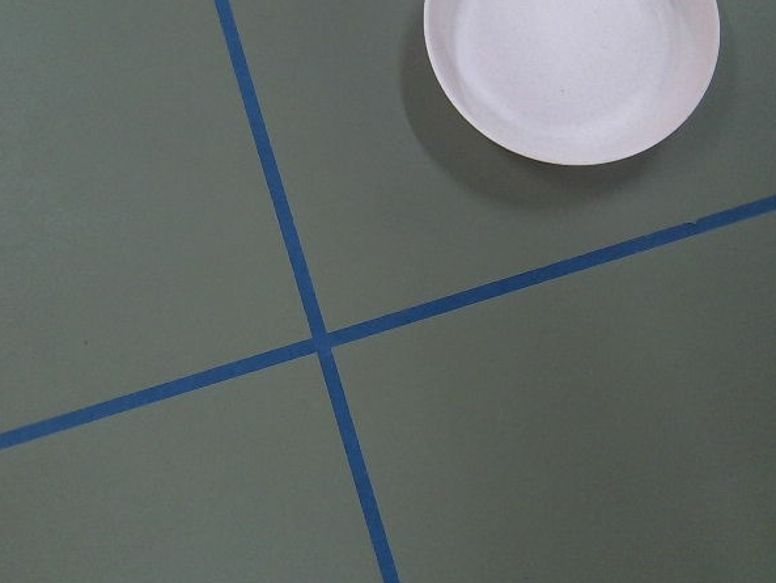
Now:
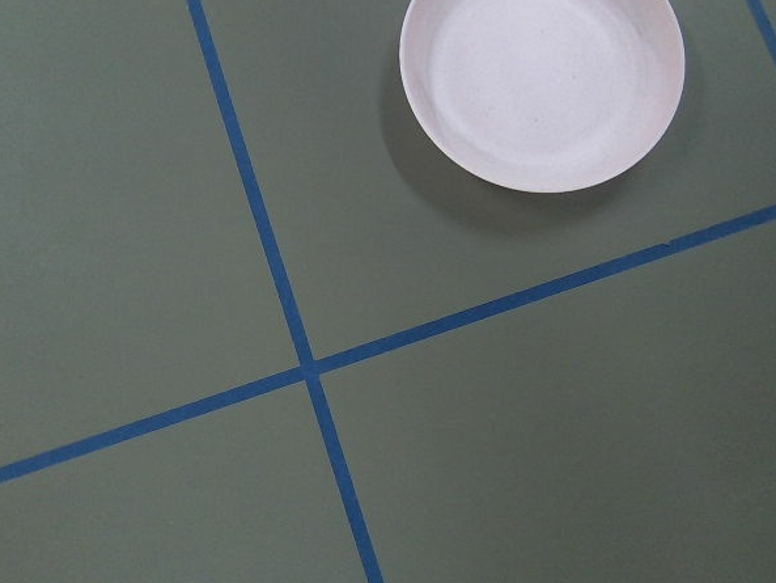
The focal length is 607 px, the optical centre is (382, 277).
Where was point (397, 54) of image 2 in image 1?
[419, 18]
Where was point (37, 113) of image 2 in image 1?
[44, 69]
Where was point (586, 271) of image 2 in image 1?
[610, 248]
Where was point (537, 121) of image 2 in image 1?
[563, 91]
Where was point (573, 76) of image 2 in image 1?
[602, 46]
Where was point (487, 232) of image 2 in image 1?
[508, 205]
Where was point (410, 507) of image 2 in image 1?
[422, 485]
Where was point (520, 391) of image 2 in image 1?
[538, 369]
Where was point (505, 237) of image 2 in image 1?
[527, 211]
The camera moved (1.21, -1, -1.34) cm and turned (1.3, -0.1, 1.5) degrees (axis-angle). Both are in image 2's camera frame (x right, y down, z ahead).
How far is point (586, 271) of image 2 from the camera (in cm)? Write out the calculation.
In image 1: (610, 248)
Lens distortion: small
With the camera's turn undone = (610, 248) rotated by (-1.3, 0.1, -1.5) degrees = (610, 256)
Disparity in x = 610 − 586 = 24 px
Pixels from centre = 610 − 382 = 228 px
Depth = (focal length × move right − pixels from centre × move ahead) / disparity = (607 × 1.21 − 228 × (-1.34)) / 24 = (734.47 − (-305.52)) / 24 = 1039.99 / 24 = 43.3 cm
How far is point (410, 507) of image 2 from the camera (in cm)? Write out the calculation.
In image 1: (422, 485)
Lens distortion: small
With the camera's turn undone = (422, 485) rotated by (-1.3, 0.1, -1.5) degrees = (429, 499)
Disparity in x = 429 − 410 = 19 px
Pixels from centre = 429 − 382 = 47 px
Depth = (focal length × move right − pixels from centre × move ahead) / disparity = (607 × 1.21 − 47 × (-1.34)) / 19 = (734.47 − (-62.98)) / 19 = 797.45 / 19 = 42.0 cm
